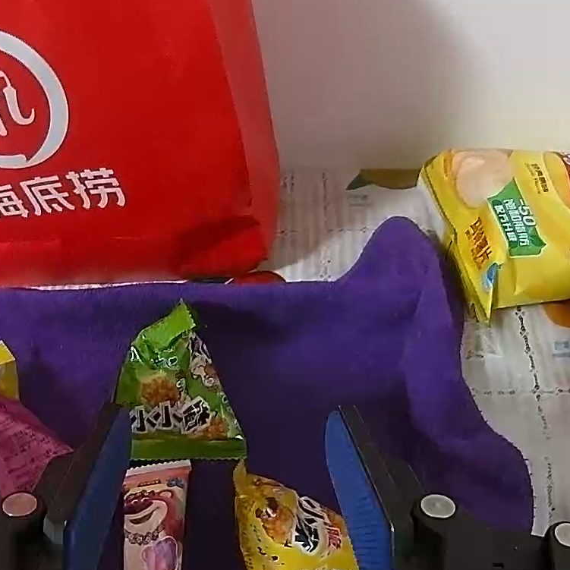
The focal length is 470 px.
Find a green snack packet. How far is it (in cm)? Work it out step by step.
Position in the image: (171, 390)
Endpoints: (139, 332), (192, 458)
Apparent span = sqrt((192 - 139)^2 + (458 - 332)^2) = 137 px
True span: about 6.6 cm
Distance from the camera = focal length * true span / apparent span = 470 * 6.6 / 137 = 22.6 cm
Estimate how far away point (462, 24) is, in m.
0.235
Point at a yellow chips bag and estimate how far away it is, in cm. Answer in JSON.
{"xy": [533, 222], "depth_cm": 21.4}
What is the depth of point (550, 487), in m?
0.178
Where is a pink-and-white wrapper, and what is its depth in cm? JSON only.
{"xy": [153, 489], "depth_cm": 20.5}
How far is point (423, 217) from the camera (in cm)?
29.4
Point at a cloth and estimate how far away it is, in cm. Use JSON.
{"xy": [373, 339], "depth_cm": 23.0}
